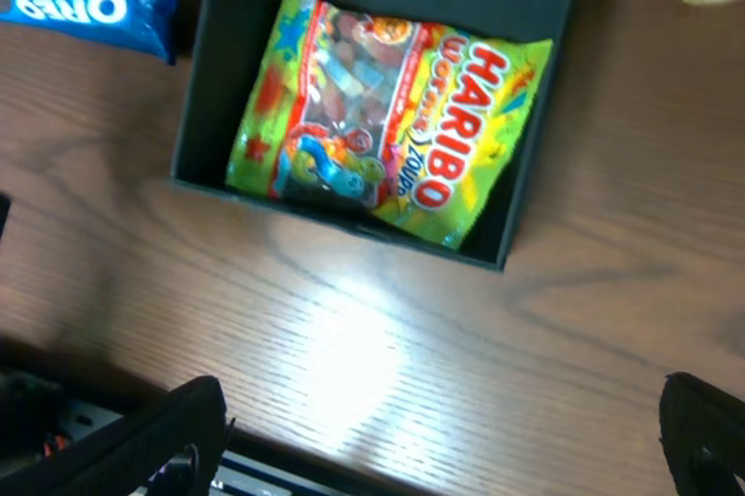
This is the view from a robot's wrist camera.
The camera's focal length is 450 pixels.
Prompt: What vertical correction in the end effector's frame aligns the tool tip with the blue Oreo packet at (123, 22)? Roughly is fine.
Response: 8 centimetres up

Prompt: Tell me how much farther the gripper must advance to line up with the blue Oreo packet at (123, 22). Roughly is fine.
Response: approximately 27 centimetres

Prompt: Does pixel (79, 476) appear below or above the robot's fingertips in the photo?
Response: below

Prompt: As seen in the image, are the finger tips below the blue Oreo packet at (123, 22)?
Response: yes

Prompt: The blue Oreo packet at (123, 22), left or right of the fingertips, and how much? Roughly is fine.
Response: 22 centimetres to the left

